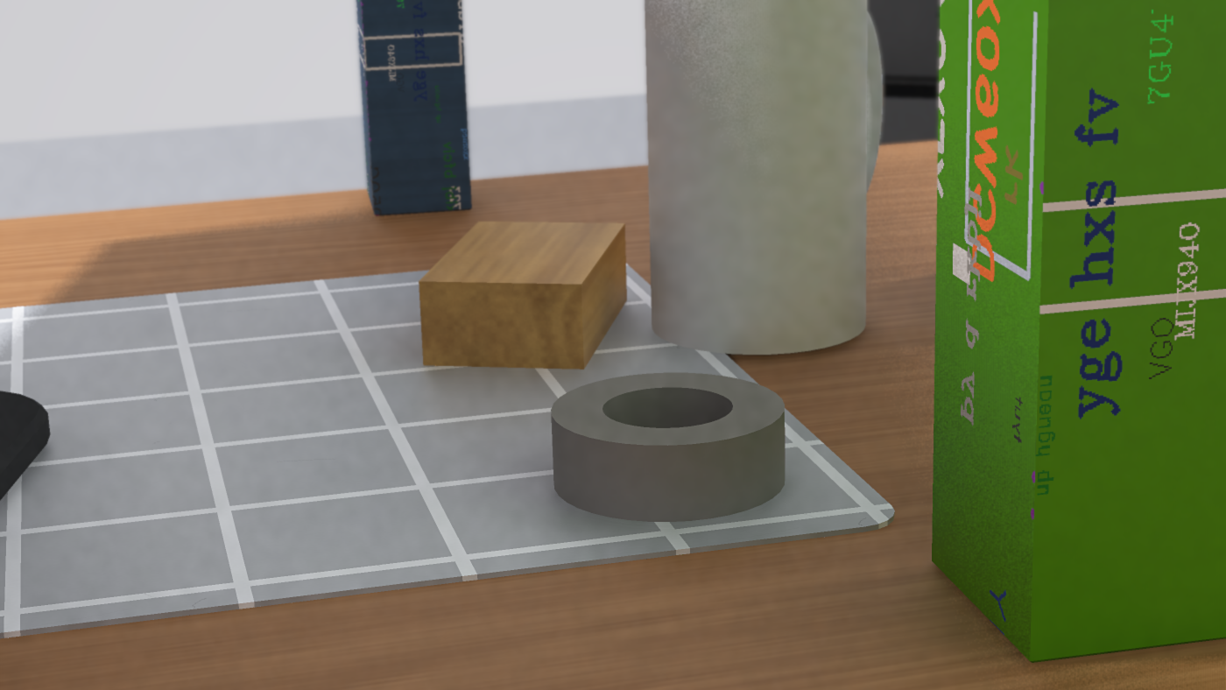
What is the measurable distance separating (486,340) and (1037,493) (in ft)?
0.80

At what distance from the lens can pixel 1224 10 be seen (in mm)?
405

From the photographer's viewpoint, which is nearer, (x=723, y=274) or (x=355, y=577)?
(x=355, y=577)

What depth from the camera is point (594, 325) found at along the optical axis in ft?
2.12

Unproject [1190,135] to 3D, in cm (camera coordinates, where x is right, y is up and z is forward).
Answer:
(10.9, 4.0, 41.0)

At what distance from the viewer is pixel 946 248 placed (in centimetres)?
45.9

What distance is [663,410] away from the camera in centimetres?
55.1

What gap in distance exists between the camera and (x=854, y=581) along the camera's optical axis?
0.48 meters

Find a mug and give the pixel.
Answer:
[760, 171]

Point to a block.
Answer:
[524,295]

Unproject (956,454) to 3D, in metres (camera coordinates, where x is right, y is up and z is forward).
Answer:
(0.073, -0.023, 0.464)

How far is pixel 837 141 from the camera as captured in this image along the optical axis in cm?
63.0

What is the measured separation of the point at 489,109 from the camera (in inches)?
208.02

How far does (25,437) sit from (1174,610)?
29.0 cm

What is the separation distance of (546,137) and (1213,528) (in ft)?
14.88

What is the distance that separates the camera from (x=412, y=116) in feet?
2.71

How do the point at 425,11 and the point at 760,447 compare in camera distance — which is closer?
the point at 760,447

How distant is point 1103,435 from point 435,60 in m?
0.45

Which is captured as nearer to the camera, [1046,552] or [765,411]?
[1046,552]
